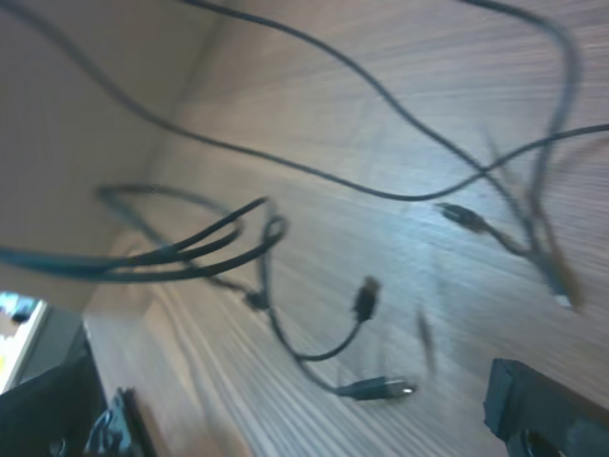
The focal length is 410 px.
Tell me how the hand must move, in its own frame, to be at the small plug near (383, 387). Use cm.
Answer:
5.8 cm to the right, then 14.9 cm down, then 14.2 cm forward
